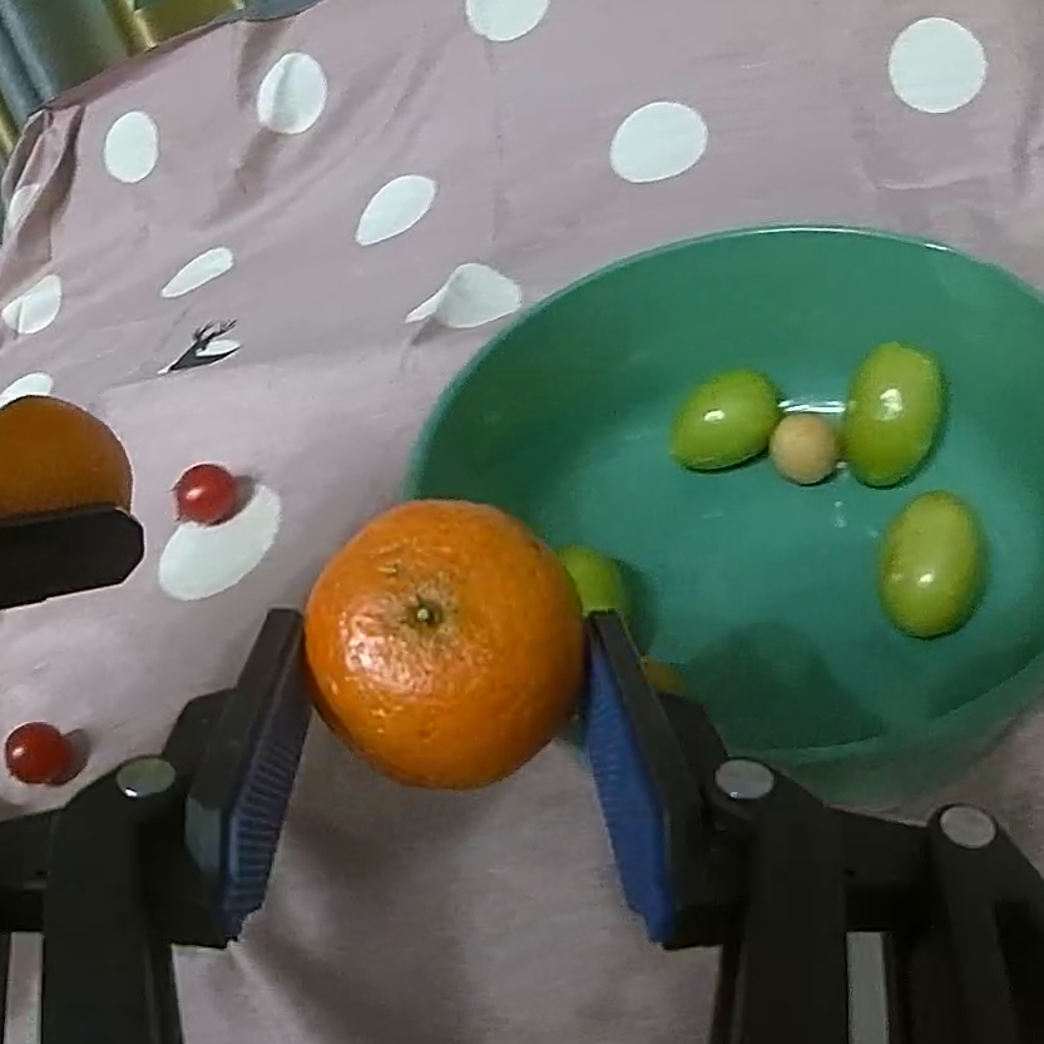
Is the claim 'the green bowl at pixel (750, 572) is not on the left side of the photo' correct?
yes
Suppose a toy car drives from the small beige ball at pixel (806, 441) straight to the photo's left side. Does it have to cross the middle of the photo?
yes
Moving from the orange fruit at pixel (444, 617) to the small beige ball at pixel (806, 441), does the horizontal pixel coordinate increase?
yes
